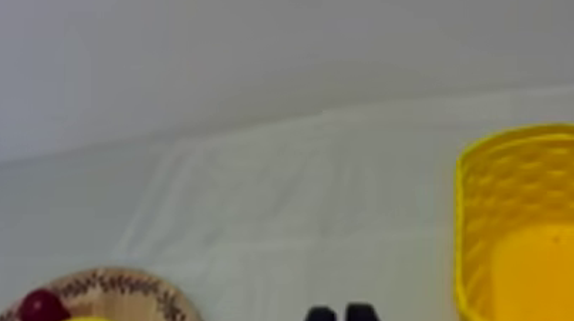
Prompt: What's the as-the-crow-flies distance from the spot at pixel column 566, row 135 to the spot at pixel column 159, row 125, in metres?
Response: The distance is about 0.522 metres.

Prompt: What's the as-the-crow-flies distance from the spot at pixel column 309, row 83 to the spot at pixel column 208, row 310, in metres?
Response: The distance is about 0.318 metres.

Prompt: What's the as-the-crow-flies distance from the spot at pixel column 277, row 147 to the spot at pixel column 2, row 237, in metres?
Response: The distance is about 0.383 metres.

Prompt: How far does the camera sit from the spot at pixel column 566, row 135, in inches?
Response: Estimated at 16.2 inches.

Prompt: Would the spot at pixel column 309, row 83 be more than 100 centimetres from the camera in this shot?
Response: no

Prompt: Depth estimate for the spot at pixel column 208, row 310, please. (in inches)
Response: 18.8 inches or so.

